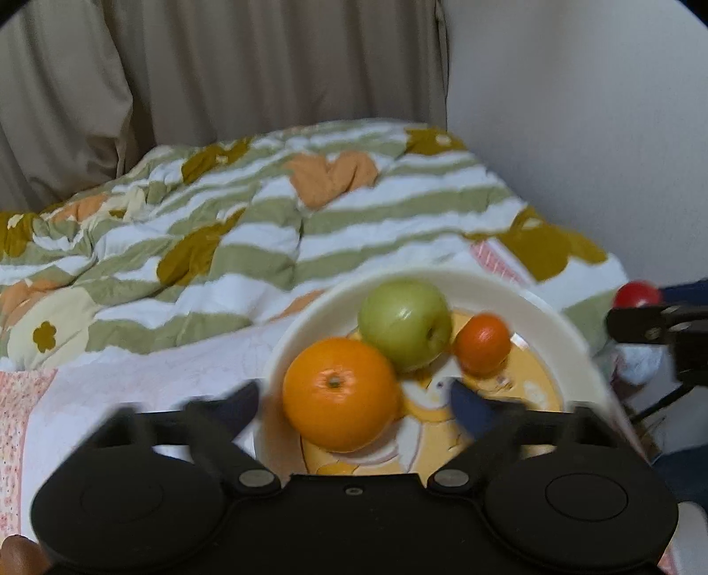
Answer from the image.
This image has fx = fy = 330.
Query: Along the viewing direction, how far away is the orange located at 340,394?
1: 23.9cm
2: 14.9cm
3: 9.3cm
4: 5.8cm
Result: 2
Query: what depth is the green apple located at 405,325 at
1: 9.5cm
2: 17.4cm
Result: 2
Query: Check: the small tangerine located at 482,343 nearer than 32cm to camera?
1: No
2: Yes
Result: 2
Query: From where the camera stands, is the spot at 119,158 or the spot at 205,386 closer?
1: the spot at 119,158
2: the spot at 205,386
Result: 2
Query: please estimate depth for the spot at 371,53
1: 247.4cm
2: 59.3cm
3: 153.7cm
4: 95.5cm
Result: 4
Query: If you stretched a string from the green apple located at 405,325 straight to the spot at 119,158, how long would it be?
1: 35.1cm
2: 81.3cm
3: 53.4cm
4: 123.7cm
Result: 4
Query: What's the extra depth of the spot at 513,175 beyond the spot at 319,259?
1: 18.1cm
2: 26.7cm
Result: 2
